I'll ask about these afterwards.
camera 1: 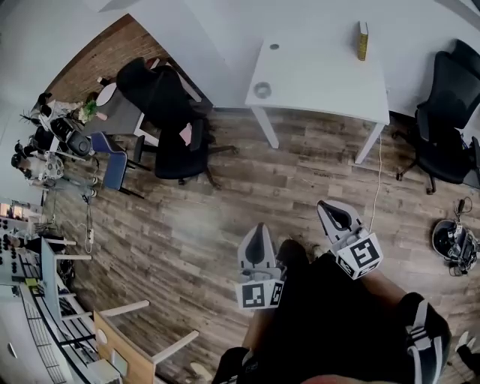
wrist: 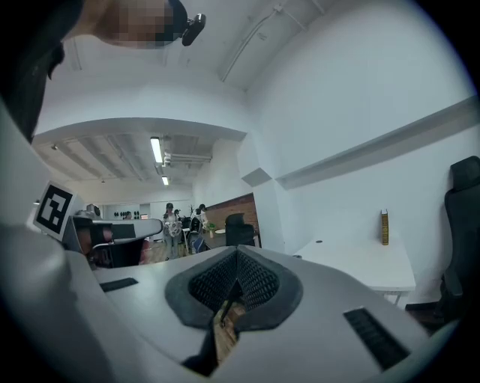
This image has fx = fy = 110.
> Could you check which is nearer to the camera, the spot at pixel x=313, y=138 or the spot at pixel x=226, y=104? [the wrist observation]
It looks like the spot at pixel x=313, y=138 is nearer.
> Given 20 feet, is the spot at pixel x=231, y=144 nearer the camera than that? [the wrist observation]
Yes
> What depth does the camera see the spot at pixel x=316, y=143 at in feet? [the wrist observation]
The spot at pixel x=316, y=143 sits about 2.7 feet away.
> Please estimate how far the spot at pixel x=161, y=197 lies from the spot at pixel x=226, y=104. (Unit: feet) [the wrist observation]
Roughly 18.6 feet.
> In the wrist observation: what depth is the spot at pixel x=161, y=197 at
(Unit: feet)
Close to 16.9 feet.
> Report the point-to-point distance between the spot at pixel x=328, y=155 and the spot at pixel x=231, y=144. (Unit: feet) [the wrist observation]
They're about 6.0 feet apart.
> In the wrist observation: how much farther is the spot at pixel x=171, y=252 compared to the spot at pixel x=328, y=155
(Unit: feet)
Approximately 6.6 feet.
